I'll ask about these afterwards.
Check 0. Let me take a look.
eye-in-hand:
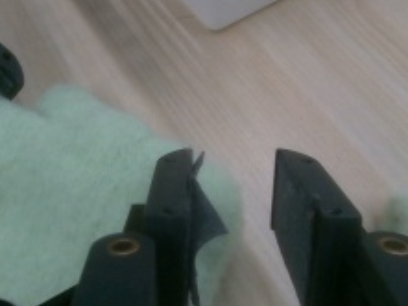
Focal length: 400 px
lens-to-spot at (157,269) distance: 7.1 cm.
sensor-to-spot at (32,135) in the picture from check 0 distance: 13.1 cm.
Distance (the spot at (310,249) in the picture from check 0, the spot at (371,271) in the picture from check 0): 1.3 cm.
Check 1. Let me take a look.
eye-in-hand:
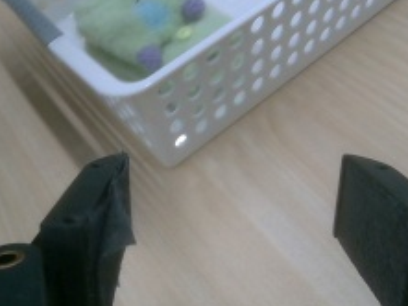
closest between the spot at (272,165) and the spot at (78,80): The spot at (272,165).
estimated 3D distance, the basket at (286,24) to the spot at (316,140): 7.1 cm.
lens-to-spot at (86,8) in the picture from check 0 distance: 19.6 cm.
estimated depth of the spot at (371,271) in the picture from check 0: 6.4 cm.
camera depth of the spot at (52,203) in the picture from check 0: 12.4 cm.
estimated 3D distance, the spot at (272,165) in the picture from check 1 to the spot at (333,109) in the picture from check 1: 5.6 cm.
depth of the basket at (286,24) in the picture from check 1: 22.3 cm.
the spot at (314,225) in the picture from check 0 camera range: 7.5 cm.
